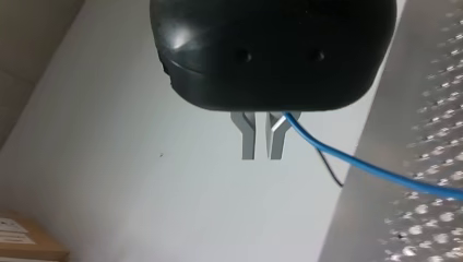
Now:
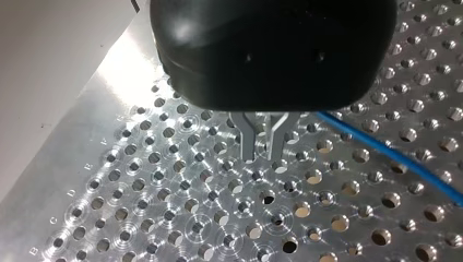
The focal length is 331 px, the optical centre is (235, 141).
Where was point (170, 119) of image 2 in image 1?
out of view
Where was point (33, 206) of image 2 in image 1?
out of view
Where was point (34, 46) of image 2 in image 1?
[140, 77]
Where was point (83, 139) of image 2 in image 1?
out of view
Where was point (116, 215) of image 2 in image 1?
out of view
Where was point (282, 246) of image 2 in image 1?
out of view
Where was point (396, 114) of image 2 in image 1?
out of view
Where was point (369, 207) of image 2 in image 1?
out of view
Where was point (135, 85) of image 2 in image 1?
out of view
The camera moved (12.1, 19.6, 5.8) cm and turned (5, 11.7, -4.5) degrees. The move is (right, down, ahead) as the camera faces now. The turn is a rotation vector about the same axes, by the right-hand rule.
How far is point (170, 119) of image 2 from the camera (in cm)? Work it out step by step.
Same point in image 1: out of view, so can't triangulate
Estimated depth: about 22.9 cm
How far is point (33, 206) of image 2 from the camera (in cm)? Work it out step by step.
Same point in image 1: out of view, so can't triangulate
Estimated depth: about 22.1 cm
